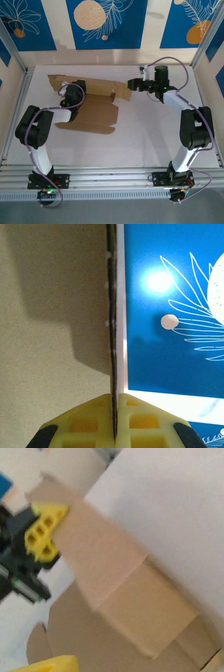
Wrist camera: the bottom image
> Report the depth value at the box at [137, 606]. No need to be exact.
The depth is 183 mm.
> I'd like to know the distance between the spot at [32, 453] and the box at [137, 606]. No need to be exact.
That's roughly 654 mm.
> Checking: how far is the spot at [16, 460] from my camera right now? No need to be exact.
Somewhere near 712 mm.
